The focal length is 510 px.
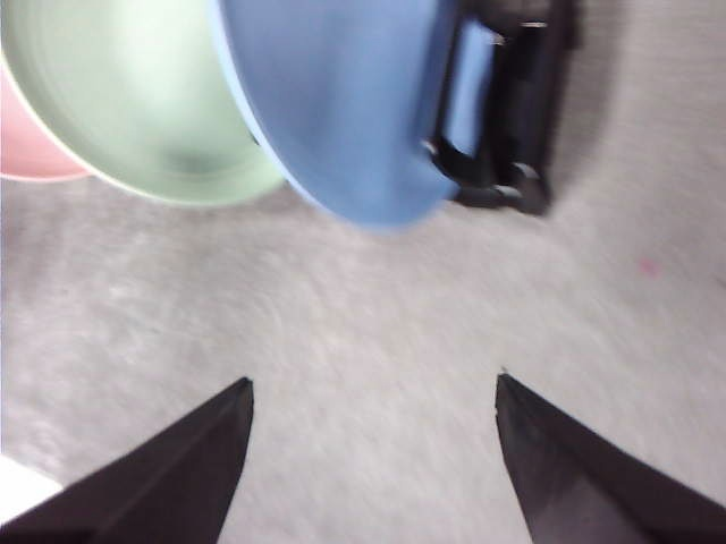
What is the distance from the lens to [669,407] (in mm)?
269

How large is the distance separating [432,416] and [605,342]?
109 millimetres

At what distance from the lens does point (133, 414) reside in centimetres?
39.7

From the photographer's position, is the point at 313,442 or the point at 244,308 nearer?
the point at 313,442

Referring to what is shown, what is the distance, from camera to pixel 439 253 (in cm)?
32.8

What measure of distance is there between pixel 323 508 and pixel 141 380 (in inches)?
6.95

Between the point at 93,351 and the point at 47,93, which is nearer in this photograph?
the point at 47,93

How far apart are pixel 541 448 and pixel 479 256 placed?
0.232m

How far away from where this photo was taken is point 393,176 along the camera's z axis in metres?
0.271

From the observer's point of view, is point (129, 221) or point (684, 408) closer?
point (684, 408)

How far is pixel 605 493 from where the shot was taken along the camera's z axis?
73 mm

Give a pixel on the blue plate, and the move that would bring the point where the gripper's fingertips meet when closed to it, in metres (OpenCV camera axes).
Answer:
(335, 102), offset (-0.018, -0.109, 0.120)

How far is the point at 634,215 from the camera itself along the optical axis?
289mm

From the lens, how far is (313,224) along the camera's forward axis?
0.363 m

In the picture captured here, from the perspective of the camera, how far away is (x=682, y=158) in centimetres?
28.4

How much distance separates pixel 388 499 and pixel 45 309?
34.4 centimetres

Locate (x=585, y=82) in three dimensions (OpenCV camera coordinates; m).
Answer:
(0.129, -0.114, 0.310)

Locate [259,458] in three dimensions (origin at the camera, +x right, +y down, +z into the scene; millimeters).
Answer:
(-77, 129, 352)
